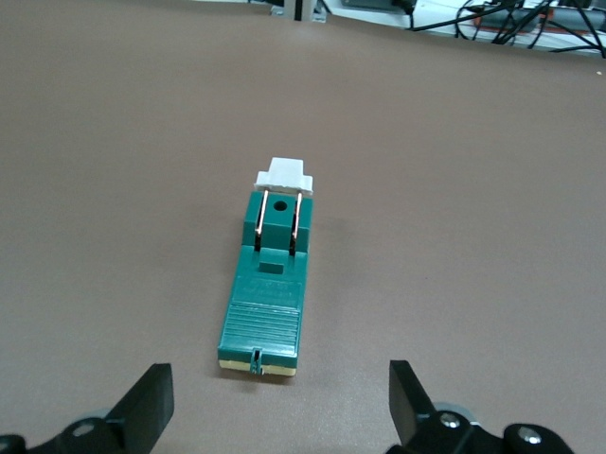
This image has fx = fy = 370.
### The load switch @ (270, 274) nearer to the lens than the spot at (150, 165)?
Yes

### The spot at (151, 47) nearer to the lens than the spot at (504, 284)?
No

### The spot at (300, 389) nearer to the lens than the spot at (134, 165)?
Yes

